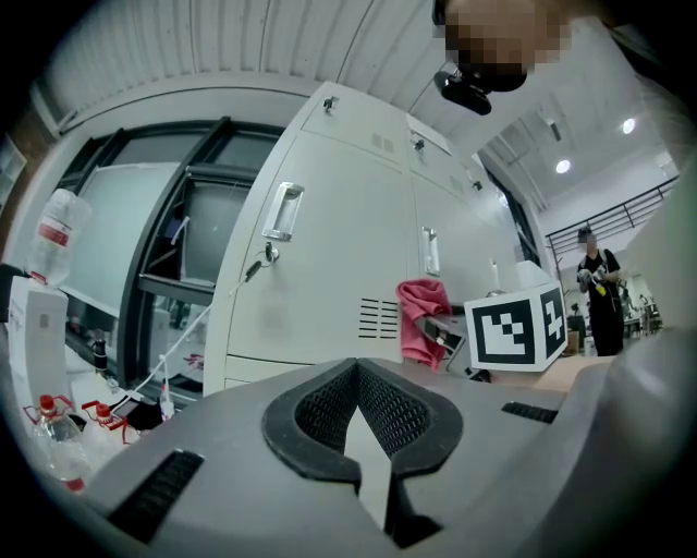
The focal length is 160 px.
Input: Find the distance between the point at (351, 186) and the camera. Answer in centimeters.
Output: I'd estimate 29.3 cm.
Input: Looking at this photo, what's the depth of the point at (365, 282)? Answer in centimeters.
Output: Somewhere near 25.7 cm.
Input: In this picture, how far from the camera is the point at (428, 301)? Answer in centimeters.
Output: It's about 21.7 cm away.
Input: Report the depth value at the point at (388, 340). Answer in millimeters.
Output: 248 mm.
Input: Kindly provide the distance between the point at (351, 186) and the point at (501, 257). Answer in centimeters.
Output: Straight line: 57.2 cm.
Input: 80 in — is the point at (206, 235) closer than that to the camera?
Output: Yes
